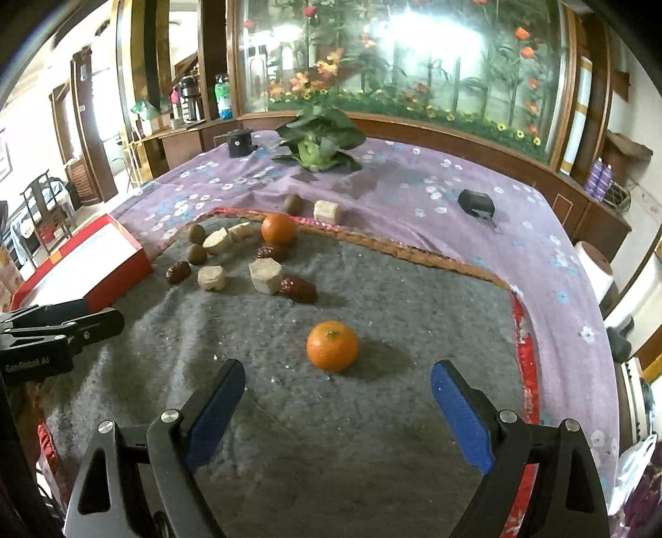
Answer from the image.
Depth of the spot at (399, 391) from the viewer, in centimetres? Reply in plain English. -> In camera coordinates, the spot at (399, 391) has a depth of 15.9 centimetres.
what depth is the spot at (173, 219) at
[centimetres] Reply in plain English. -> Looking through the camera, the spot at (173, 219) is about 32.2 centimetres away.
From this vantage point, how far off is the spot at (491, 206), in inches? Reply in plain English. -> Relative to the camera, the spot at (491, 206) sits at a depth of 12.5 inches.
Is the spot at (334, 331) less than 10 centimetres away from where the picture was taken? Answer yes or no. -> No.
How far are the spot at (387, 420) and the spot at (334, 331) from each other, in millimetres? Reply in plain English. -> The straight-line distance between the spot at (387, 420) and the spot at (334, 331) is 67 millimetres.
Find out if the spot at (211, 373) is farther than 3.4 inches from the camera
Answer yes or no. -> Yes.
